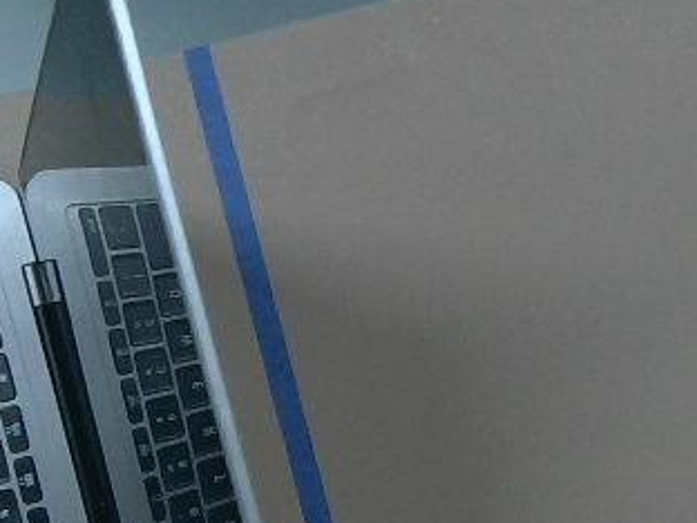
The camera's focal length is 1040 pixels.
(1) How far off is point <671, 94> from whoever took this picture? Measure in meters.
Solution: roughly 0.394 meters
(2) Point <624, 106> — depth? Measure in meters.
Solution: roughly 0.393 meters
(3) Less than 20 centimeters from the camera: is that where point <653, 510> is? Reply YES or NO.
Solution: NO
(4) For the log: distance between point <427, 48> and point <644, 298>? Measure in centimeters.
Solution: roughly 12.4 centimeters
